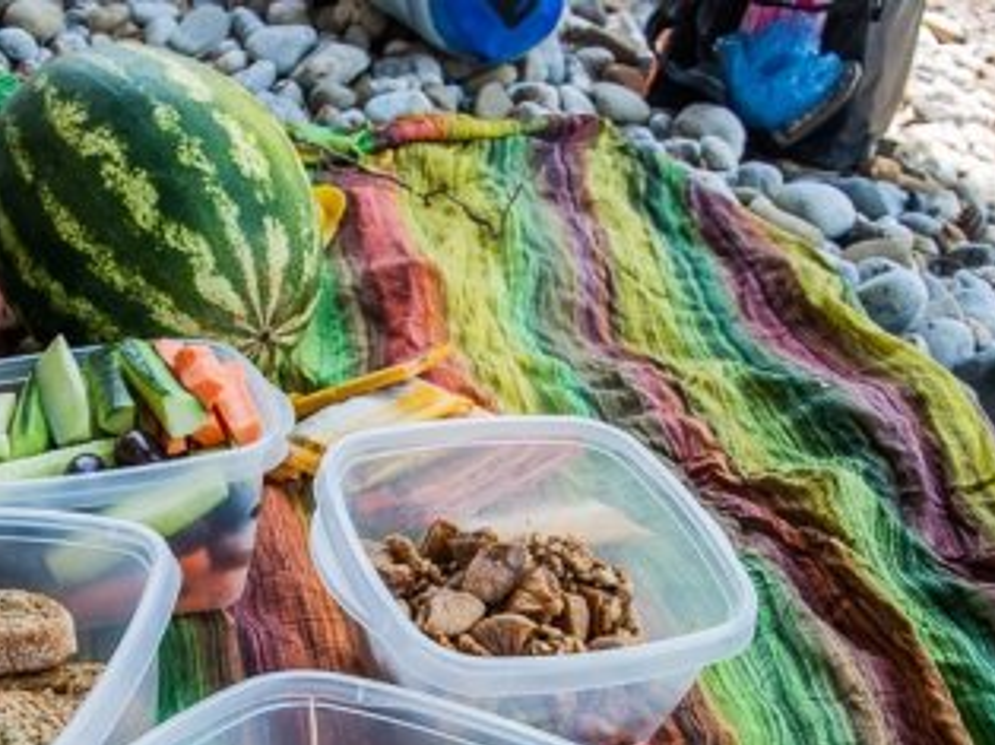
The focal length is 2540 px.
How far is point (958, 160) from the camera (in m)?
1.885
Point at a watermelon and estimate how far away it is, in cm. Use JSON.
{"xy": [147, 207], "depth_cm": 124.3}
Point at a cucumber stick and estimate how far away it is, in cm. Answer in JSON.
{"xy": [45, 464], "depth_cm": 112.7}
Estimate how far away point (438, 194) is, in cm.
155.8
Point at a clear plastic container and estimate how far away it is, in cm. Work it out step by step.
Pixel: (537, 502)
Edge pixels: (318, 477), (746, 645)
Size in the image = sqrt((746 - 318)**2 + (645 - 477)**2) = 460 px
Real size ~ 20.9 cm
Depth = focal length * real size / size in the image = 2540 * 20.9 / 460 = 115.4 cm
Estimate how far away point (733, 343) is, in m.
1.443
